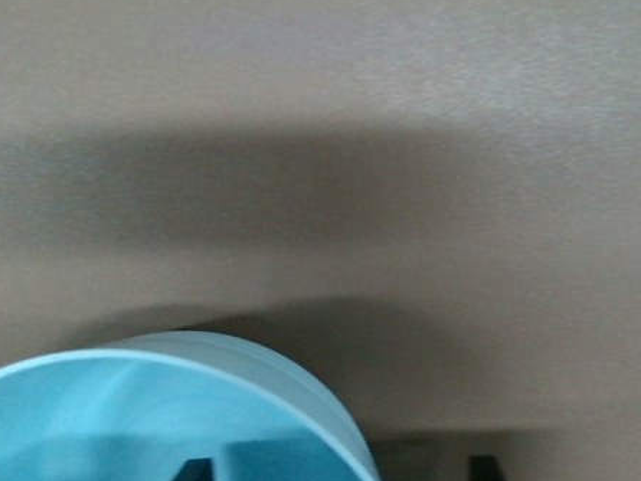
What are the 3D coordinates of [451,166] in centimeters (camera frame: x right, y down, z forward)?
(3.5, -1.9, 14.6)

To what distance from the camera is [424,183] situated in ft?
0.485

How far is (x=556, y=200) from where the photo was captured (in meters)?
0.144

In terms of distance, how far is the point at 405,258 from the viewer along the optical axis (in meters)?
0.152

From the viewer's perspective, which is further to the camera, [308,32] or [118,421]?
[118,421]

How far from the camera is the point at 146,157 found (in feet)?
0.510

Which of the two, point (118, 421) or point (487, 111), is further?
point (118, 421)

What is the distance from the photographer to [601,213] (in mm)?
143

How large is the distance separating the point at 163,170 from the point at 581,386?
0.430ft

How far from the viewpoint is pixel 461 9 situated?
0.458ft

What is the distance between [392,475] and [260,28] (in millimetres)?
132

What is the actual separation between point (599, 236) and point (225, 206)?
10.2cm

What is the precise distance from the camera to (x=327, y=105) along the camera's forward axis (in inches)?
5.82

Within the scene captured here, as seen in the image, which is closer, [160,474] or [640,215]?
[640,215]

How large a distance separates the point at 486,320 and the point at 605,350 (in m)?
0.035

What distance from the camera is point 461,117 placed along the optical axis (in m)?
0.144

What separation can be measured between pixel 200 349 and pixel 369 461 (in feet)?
0.164

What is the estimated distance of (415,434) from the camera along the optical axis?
0.162 metres

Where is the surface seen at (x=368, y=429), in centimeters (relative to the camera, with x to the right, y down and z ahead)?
(1.4, 5.7, 16.4)

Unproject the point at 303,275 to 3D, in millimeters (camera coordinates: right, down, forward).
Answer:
(-5, 10, 157)

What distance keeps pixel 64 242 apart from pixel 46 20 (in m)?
0.057
